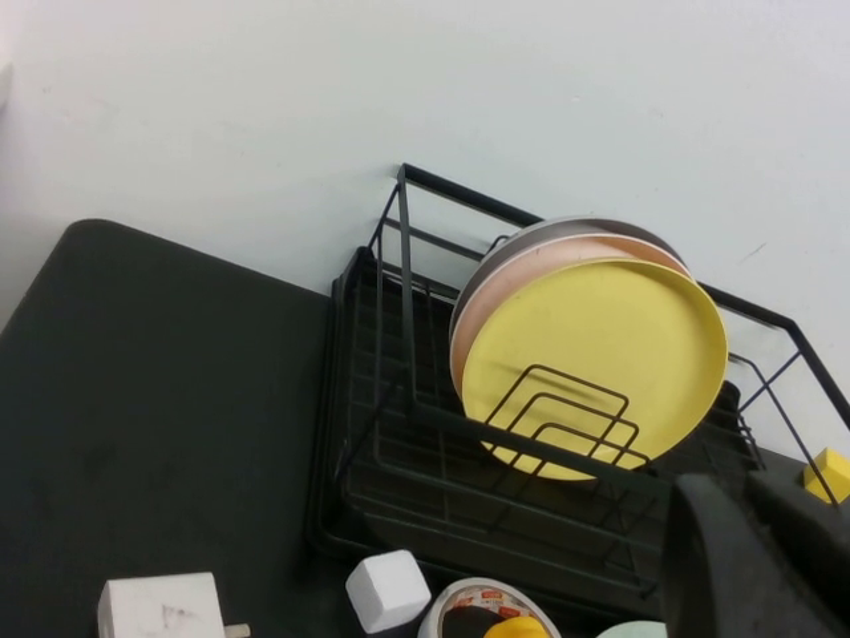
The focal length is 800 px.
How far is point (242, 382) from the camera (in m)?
0.607
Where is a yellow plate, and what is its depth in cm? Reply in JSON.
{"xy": [627, 326], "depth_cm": 59.9}
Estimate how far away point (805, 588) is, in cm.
8.2
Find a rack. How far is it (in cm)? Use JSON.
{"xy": [456, 499], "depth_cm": 58.5}
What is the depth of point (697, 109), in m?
0.686
